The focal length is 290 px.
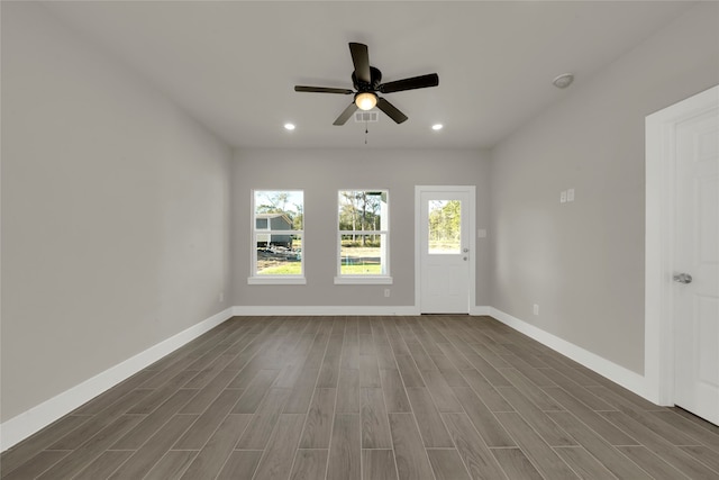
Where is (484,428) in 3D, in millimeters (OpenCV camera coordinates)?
(825, 1243, 1932)

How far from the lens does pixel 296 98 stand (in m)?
3.31

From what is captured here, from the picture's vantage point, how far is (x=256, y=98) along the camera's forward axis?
3314mm

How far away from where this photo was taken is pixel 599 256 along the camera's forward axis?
280 cm

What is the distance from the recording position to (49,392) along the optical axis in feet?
6.59

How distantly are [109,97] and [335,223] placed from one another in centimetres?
321

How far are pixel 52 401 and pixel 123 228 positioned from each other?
1384 millimetres

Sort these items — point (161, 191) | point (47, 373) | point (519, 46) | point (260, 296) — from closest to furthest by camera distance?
point (47, 373) → point (519, 46) → point (161, 191) → point (260, 296)

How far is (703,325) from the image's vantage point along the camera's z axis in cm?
209

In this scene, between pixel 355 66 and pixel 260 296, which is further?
pixel 260 296

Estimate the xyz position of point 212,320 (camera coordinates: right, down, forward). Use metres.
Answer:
(-2.15, 1.19, 4.30)

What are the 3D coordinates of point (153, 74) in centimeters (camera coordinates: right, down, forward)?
(-201, -161, 287)

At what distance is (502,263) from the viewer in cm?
466

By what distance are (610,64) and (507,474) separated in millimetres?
3387

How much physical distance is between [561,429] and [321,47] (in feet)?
11.0

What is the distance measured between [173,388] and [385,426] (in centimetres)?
184

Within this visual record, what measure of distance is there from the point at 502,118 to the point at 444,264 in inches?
95.2

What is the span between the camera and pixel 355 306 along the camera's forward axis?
5.02m

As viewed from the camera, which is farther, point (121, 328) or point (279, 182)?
point (279, 182)

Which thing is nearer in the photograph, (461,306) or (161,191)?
(161,191)

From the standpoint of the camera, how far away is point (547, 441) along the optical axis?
1810 mm

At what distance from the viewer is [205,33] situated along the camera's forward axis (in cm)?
230

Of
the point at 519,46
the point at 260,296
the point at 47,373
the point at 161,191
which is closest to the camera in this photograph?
the point at 47,373
